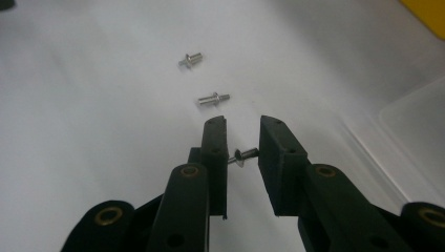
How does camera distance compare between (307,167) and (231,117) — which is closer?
(307,167)

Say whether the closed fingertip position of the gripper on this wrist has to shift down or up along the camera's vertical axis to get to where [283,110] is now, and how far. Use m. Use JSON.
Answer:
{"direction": "up", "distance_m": 0.018}

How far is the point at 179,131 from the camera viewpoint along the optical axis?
0.15 m

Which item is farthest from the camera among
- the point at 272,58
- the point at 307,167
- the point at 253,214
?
the point at 272,58

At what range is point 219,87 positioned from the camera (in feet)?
0.50

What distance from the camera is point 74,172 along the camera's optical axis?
14.6 centimetres

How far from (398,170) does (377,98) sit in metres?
0.04

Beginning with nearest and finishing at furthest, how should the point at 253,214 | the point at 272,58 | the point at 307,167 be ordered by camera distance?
the point at 307,167, the point at 253,214, the point at 272,58

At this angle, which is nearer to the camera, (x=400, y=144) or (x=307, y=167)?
(x=307, y=167)

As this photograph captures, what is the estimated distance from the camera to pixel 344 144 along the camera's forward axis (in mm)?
138

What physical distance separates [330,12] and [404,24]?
0.163 ft

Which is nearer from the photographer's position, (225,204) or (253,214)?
(225,204)

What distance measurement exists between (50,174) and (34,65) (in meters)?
0.08

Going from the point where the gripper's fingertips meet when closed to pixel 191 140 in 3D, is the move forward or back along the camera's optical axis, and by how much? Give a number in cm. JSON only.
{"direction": "forward", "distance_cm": 3.3}

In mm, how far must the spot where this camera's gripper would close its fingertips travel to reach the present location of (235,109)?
40

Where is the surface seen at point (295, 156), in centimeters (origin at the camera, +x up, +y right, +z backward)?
(-1.0, 2.4, -7.5)

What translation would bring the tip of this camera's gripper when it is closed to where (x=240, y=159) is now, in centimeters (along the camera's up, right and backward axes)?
(-1.2, 0.3, -2.7)

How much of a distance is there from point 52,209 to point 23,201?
2.1 cm

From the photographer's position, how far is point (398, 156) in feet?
0.44

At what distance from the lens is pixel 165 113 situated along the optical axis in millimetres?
151

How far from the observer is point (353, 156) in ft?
0.45

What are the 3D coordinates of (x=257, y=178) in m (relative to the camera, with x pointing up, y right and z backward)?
(-0.032, 0.022, -0.137)

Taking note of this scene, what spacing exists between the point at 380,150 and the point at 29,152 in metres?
0.22

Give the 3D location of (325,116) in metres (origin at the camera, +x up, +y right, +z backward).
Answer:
(0.007, 0.065, -0.143)

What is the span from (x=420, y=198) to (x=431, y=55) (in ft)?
0.30

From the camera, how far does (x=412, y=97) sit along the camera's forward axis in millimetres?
142

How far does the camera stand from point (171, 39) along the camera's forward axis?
0.534 feet
